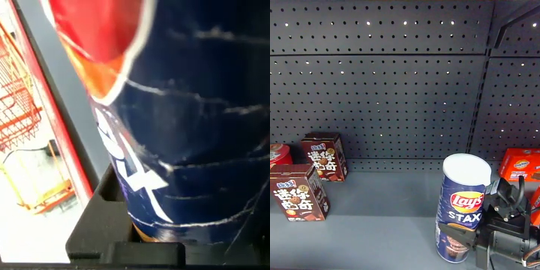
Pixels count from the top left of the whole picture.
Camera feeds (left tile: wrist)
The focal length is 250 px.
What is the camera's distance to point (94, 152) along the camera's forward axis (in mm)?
259

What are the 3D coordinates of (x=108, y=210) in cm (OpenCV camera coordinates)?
(-0.9, 2.5, 8.4)

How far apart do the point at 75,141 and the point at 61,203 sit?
1.113 metres

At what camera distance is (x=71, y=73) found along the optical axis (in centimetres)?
34.2

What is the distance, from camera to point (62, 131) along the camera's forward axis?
0.280 m

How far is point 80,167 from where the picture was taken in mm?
247

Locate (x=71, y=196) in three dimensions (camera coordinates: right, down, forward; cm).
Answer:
(-31.1, 30.8, 129.6)

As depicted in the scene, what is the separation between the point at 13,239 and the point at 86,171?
3.924 ft

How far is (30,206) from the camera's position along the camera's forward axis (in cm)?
129.7

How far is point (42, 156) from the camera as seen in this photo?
1459 millimetres

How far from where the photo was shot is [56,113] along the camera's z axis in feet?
0.977

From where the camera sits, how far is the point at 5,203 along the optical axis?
134.4 cm

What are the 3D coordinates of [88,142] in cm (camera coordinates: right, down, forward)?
(-4.8, 0.8, 26.8)

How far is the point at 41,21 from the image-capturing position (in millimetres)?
427
